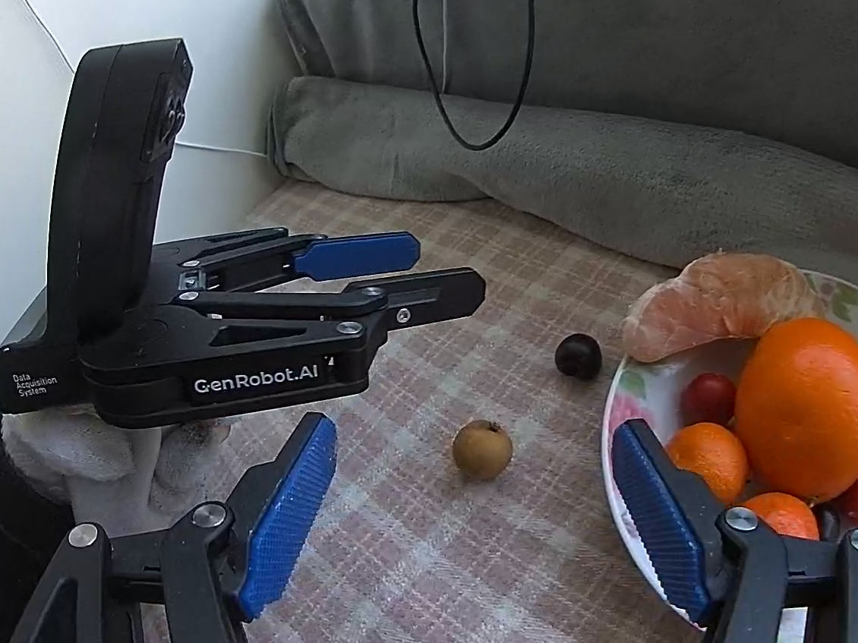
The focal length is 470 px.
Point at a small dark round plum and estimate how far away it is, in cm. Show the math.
Pixel: (576, 357)
Opposite edges: (556, 349), (602, 363)
Size in the image = sqrt((602 - 556)^2 + (363 - 349)^2) = 48 px
Physical size: about 2.4 cm
Depth = focal length * physical size / size in the image = 470 * 2.4 / 48 = 23.5 cm
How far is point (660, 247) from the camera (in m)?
0.254
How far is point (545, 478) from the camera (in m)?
0.204
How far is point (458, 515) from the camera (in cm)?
20.2
